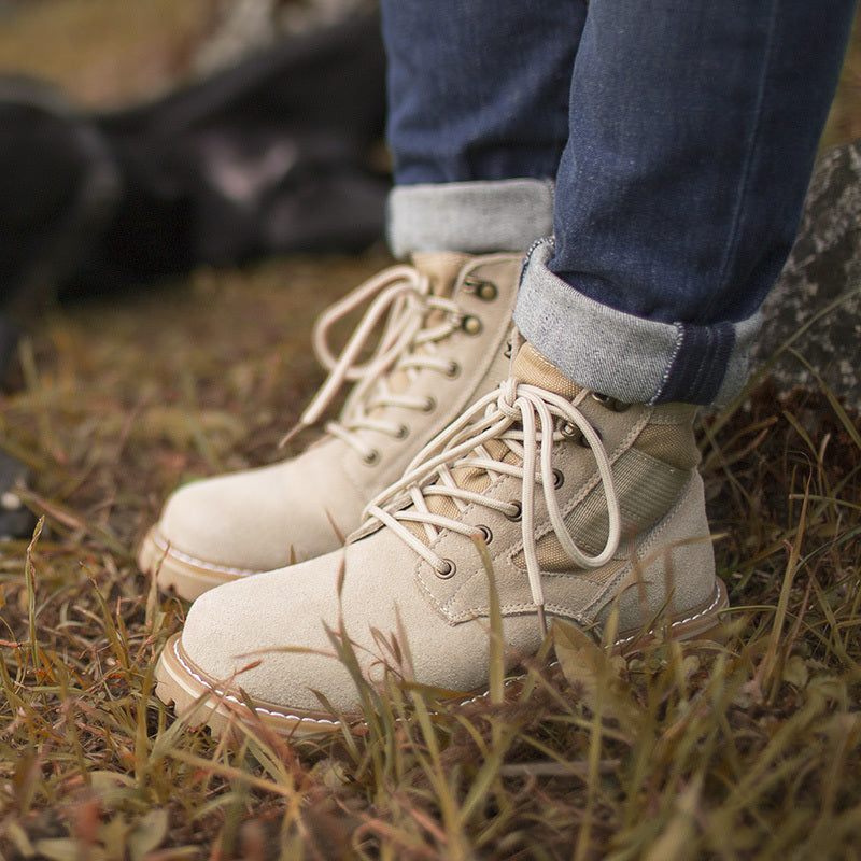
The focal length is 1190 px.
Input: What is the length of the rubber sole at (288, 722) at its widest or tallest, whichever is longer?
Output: Around 265 mm long.
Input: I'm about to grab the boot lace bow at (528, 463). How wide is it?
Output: 118 mm wide.
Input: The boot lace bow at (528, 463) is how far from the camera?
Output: 564 mm, roughly.
